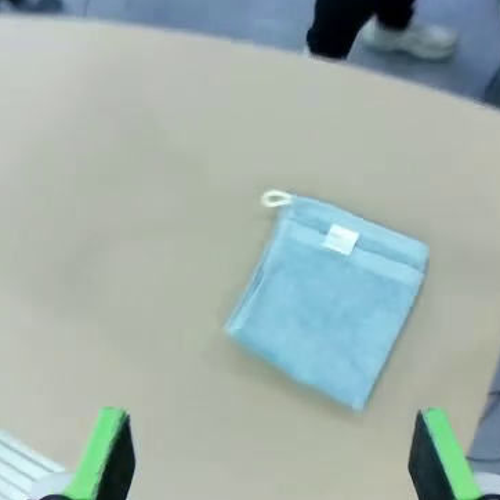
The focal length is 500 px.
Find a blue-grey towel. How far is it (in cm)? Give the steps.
Pixel: (325, 304)
Edge pixels: (291, 376), (362, 220)
Span in pixels = sqrt((362 - 291)^2 + (376 - 220)^2) = 171 px
True span: about 18.5 cm
Depth = focal length * true span / span in pixels = 500 * 18.5 / 171 = 54.1 cm
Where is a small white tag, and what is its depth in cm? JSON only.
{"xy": [340, 241], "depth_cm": 54.0}
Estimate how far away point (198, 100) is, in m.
0.611
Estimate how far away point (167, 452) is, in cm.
54.0
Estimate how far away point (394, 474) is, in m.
0.508
